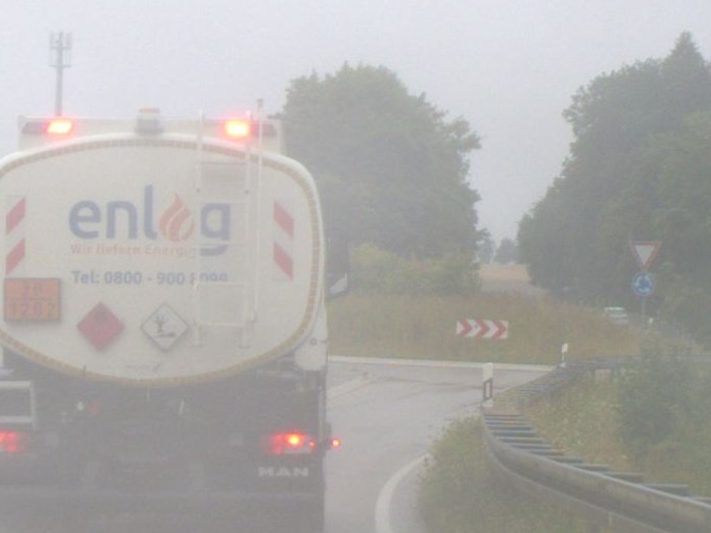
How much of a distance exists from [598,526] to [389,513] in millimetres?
1416

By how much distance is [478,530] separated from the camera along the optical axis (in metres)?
26.3

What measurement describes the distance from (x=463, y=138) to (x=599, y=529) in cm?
292

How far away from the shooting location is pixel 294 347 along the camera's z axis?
2394cm

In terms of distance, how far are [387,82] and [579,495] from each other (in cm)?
304

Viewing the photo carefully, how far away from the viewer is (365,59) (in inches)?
945

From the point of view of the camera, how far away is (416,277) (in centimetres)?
2401

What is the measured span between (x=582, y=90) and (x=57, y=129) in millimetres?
3548

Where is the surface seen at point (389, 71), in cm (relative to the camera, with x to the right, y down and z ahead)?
(23, -130, 2393)

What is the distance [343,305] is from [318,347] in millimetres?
369

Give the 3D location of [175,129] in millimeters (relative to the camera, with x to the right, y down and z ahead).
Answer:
(-1215, -918, 23973)

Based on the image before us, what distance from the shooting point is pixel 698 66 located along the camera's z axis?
78.2 ft

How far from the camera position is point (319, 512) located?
2398cm

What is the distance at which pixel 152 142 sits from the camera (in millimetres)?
24003

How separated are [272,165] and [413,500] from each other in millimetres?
2442

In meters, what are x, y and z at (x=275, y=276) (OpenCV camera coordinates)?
(-0.54, 0.07, 23.99)

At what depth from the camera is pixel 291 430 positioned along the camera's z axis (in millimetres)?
23889

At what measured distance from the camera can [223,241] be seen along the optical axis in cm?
2392
